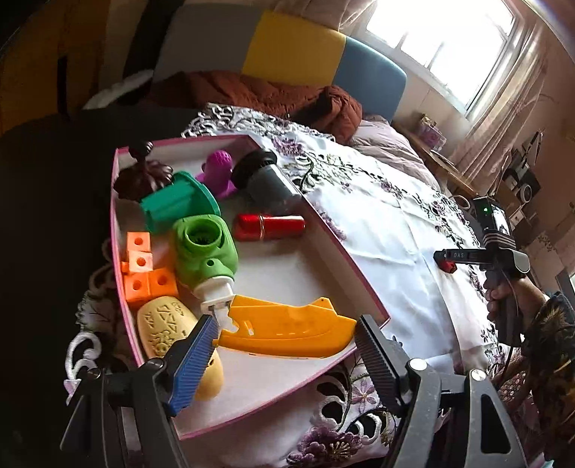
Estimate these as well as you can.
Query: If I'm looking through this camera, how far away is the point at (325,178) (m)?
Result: 0.350 meters
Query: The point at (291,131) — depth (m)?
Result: 0.451 meters
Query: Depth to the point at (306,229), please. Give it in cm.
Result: 24.3 centimeters
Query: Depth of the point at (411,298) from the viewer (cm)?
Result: 24.8 centimeters
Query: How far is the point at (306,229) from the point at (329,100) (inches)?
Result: 24.3 inches
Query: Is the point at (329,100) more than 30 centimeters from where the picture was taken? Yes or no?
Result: yes
